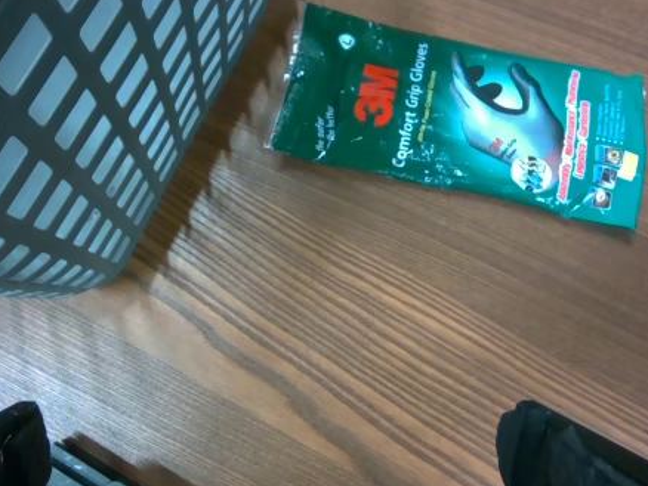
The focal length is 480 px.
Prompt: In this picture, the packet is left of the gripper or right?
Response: Right

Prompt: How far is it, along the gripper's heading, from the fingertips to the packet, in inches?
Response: 12.9 in

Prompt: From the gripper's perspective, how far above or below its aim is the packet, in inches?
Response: Up by 0.4 in

